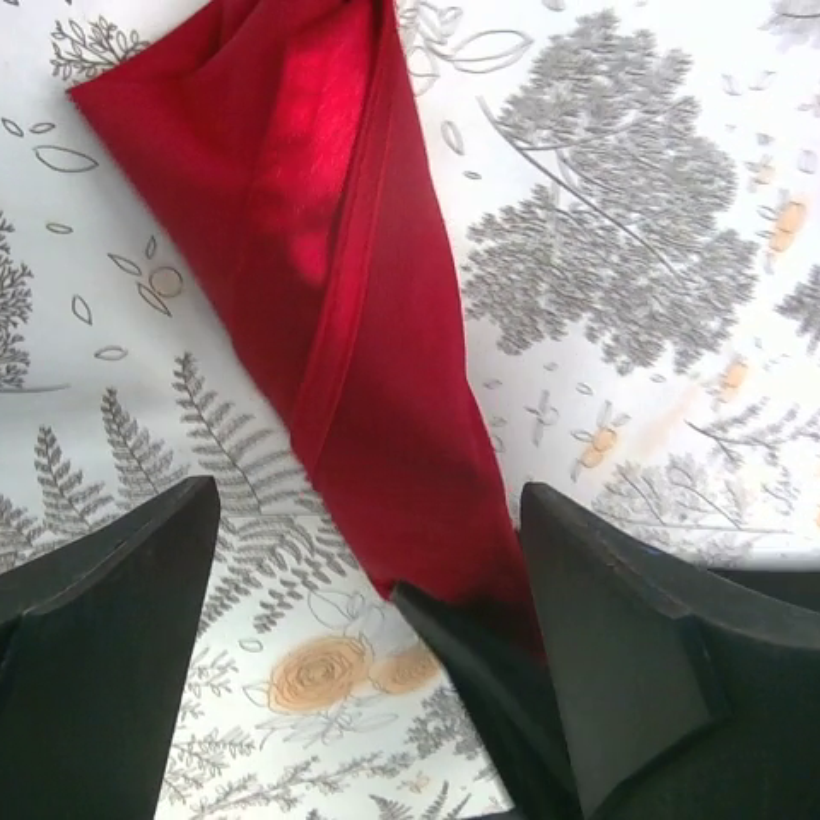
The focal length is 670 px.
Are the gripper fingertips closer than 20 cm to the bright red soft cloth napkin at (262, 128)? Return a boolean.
True
